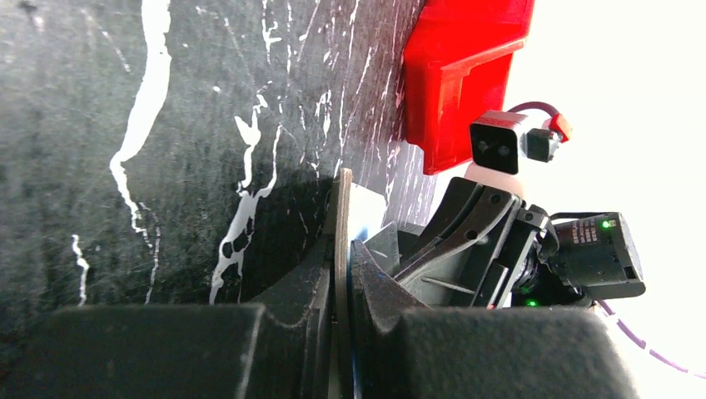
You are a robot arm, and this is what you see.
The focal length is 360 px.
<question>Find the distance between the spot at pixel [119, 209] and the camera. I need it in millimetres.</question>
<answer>71 mm</answer>
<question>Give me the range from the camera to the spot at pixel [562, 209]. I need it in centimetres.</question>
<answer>73 cm</answer>
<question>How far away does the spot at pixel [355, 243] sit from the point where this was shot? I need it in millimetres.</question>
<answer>133 mm</answer>
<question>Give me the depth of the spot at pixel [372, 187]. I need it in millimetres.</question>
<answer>258 mm</answer>
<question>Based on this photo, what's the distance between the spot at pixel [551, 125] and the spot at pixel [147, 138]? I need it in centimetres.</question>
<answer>27 cm</answer>
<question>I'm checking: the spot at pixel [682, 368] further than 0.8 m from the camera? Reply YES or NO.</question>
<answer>NO</answer>
